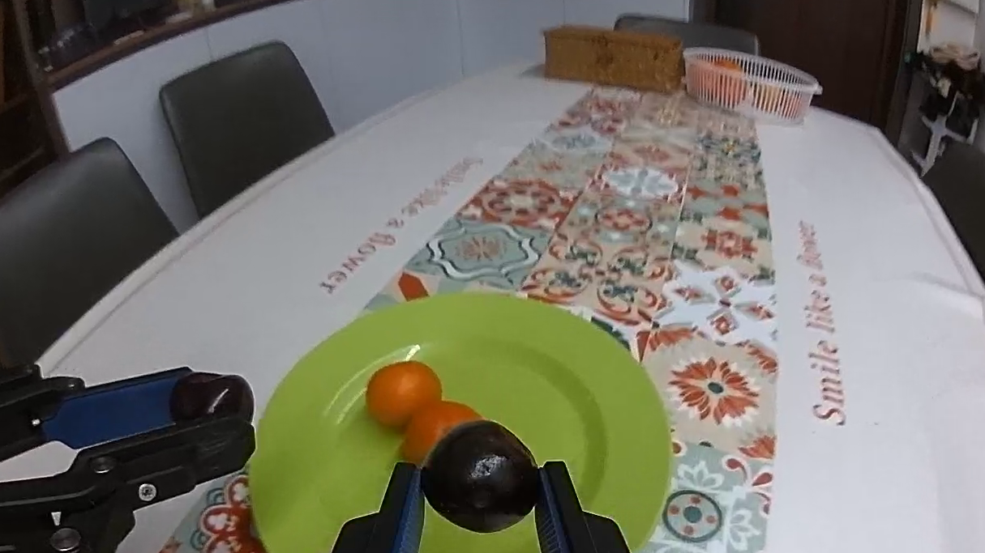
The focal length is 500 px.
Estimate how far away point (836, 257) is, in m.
0.381
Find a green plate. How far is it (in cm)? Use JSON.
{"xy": [533, 366], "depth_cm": 29.4}
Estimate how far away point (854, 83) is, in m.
1.481
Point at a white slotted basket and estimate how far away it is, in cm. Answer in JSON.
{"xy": [762, 88], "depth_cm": 66.5}
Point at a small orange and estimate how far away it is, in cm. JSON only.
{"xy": [401, 389], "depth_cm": 24.9}
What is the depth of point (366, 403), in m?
0.258
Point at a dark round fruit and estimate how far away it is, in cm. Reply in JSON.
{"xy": [478, 476], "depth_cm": 10.9}
